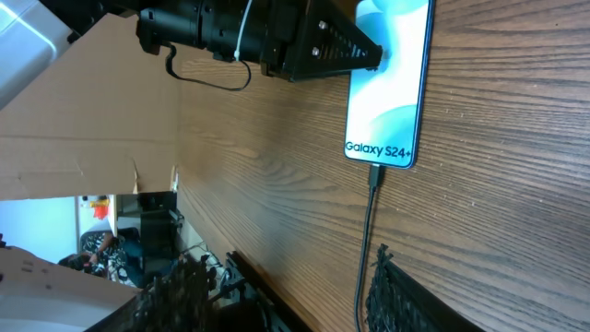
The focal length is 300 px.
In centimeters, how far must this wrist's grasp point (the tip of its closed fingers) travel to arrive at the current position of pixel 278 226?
36.4

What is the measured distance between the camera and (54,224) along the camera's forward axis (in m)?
3.094

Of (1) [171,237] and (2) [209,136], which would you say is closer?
(2) [209,136]

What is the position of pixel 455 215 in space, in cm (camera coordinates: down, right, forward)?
(4.1, 13.4, 24.3)

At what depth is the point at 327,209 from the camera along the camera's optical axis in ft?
1.196

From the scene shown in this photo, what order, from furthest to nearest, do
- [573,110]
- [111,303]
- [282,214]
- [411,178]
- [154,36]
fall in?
[282,214], [111,303], [411,178], [154,36], [573,110]

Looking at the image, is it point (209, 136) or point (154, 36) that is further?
point (209, 136)

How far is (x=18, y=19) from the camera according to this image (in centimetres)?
18.9

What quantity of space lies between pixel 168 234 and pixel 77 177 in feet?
9.232

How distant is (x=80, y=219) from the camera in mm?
3197

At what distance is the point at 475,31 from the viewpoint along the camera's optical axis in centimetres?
22.6

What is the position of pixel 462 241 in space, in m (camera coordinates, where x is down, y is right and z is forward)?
(0.062, 0.137, 0.239)

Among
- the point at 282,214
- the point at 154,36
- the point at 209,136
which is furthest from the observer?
the point at 209,136

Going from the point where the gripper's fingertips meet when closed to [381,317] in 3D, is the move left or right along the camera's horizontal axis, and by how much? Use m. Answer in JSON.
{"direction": "right", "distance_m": 0.026}

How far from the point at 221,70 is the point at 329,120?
0.348m

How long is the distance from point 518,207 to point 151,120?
33.03 inches

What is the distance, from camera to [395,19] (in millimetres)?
270

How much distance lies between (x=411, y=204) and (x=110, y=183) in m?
0.788

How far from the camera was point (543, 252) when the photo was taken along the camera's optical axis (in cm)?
19.7

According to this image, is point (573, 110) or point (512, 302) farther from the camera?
point (512, 302)

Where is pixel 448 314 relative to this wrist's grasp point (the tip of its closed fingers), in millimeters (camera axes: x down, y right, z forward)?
(-4, 32, -35)

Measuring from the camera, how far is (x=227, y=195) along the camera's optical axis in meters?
0.604

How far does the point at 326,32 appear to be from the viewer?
245mm

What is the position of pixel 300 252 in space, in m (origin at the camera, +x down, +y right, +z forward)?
(0.120, 0.012, 0.410)

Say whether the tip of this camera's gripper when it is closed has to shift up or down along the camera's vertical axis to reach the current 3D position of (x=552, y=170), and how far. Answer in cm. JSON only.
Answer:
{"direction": "up", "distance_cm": 3.1}

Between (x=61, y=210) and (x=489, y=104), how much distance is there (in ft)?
12.778

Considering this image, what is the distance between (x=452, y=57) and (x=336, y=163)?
0.523ft
